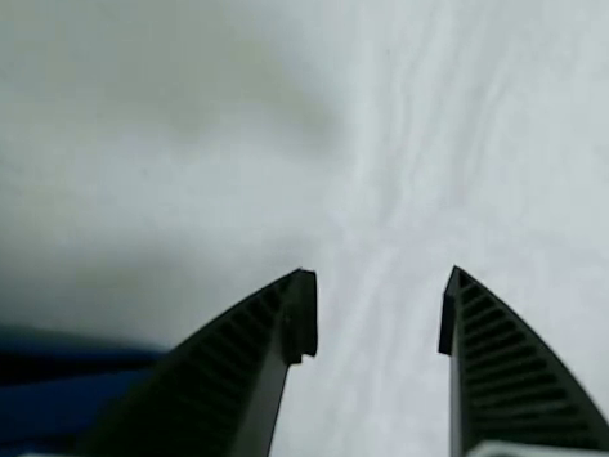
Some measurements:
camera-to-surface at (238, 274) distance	17.3 centimetres
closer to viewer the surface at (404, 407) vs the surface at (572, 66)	The surface at (572, 66)
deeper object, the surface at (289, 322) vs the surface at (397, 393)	The surface at (397, 393)
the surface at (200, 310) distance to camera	17.9 centimetres
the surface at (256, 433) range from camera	9.6 centimetres
